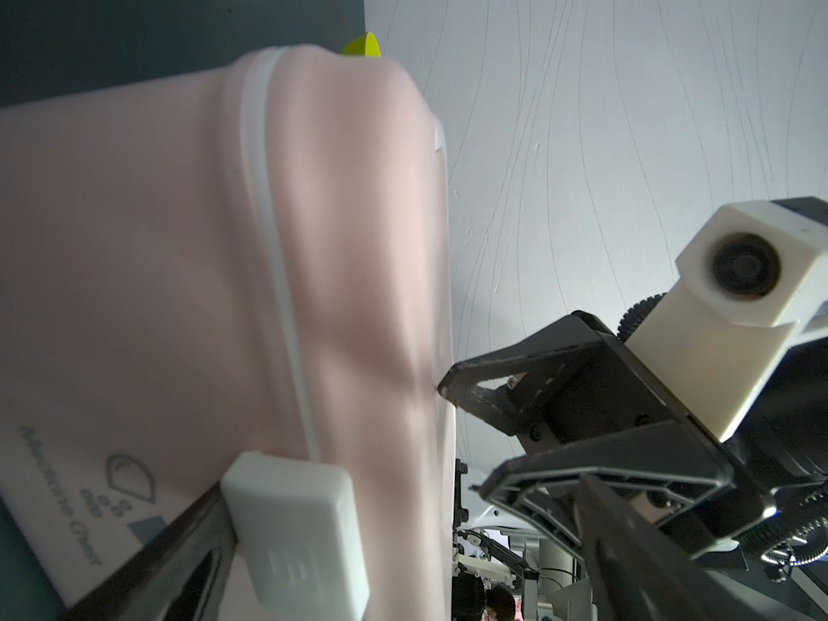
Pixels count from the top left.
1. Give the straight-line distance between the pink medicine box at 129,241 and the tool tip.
Straight-line range from the fingertips to the pink medicine box at 129,241: 8.9 cm.
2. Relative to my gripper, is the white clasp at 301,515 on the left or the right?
The side of the gripper that the white clasp at 301,515 is on is the left.
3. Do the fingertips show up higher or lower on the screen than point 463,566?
The fingertips are higher in the photo.
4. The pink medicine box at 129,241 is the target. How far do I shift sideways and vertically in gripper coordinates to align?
Aligning the claw with the pink medicine box at 129,241 in the end effector's frame takes 6.0 cm to the left and 6.5 cm up.
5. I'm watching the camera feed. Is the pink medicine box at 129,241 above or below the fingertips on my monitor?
The pink medicine box at 129,241 appears above the fingertips in the picture.
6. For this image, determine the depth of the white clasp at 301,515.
The white clasp at 301,515 appears at a camera distance of 8.4 cm.
